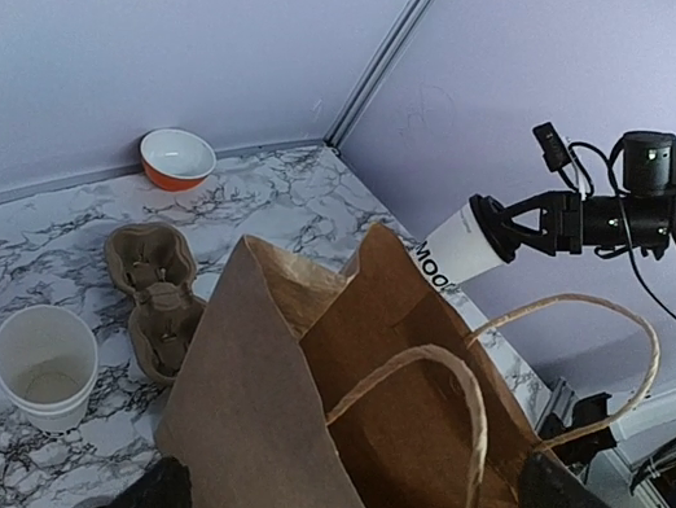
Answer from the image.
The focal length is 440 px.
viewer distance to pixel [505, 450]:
22.5cm
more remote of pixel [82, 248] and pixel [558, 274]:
pixel [558, 274]
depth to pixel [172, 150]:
64.0cm
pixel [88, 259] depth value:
48.5cm
